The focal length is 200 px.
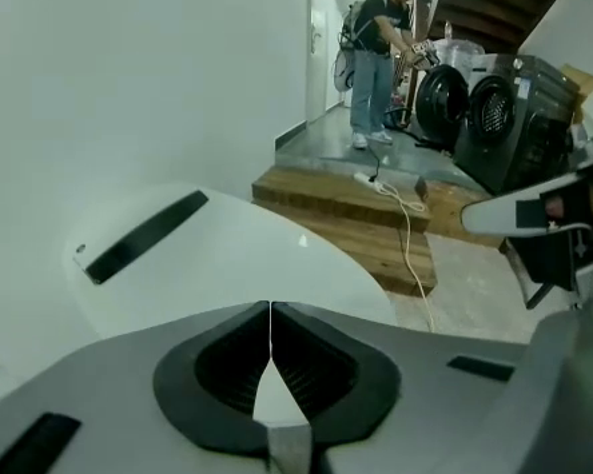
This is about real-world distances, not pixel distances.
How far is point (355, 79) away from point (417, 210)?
1.137 metres

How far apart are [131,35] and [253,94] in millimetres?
729

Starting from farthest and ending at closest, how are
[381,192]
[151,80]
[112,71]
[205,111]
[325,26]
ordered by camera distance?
[325,26]
[381,192]
[205,111]
[151,80]
[112,71]

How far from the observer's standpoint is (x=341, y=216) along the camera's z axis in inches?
45.26

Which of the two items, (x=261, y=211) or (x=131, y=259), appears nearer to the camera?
(x=131, y=259)

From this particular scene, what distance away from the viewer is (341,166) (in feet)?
4.375

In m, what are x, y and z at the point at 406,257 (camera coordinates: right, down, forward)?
(0.519, 0.104, 0.923)

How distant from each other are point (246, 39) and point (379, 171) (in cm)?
110.2

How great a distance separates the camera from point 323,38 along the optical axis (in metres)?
1.788

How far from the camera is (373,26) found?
0.978 metres

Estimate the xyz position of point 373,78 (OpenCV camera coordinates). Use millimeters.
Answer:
(650, -1213, 1264)

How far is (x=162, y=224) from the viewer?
351mm

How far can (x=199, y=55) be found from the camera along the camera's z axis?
48.7cm

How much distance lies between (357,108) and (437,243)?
3.869 ft

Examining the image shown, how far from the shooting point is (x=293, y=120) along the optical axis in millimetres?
1578

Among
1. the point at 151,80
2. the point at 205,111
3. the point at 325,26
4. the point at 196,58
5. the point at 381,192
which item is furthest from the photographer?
the point at 325,26

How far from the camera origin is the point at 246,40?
2.224 feet

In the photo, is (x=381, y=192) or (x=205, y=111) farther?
(x=381, y=192)

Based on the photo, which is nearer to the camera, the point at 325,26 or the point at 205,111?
the point at 205,111

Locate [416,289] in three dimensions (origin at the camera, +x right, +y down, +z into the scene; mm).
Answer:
(522, 237, 843)

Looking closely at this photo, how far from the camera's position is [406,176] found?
4.024ft

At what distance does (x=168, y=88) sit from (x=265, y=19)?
84.5 centimetres

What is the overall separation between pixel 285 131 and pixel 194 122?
3.305 feet
